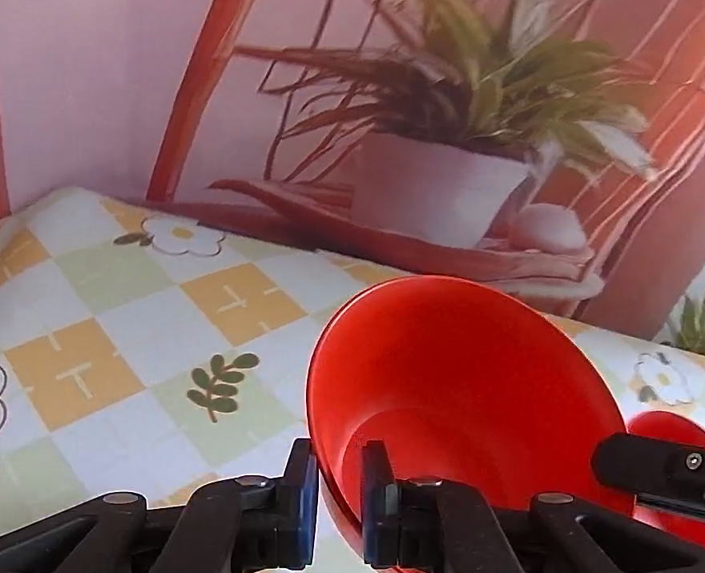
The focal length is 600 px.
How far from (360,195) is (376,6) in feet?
0.504

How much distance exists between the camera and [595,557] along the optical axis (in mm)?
72

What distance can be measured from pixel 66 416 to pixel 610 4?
1.306 ft

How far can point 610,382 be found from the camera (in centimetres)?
39.6

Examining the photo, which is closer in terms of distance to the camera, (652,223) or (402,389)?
(402,389)

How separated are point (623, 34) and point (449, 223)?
20.0 centimetres

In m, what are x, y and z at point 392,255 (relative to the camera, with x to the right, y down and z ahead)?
(0.031, -0.025, 0.474)

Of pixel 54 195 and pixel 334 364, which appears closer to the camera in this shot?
pixel 334 364

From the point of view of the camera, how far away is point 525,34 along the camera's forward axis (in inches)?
13.78

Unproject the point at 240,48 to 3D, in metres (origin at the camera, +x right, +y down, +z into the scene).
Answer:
(-0.065, -0.141, 0.330)

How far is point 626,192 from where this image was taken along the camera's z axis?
0.475 m

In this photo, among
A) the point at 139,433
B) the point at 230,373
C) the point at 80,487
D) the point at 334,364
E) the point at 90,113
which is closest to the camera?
the point at 334,364

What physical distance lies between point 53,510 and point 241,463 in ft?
0.298

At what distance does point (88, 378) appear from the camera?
0.273 meters

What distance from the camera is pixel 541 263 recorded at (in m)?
0.520

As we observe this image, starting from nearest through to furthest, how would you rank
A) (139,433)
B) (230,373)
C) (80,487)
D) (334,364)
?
(334,364) < (80,487) < (139,433) < (230,373)

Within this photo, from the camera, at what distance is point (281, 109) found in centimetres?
37.4

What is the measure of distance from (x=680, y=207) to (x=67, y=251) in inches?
19.98

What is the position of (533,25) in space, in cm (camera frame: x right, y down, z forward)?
(11.6, -16.8, 34.5)

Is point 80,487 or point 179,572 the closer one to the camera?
point 179,572

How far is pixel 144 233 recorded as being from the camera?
36.4cm

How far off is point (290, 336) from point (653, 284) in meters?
0.418

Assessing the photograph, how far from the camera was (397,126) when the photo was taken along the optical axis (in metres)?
0.400
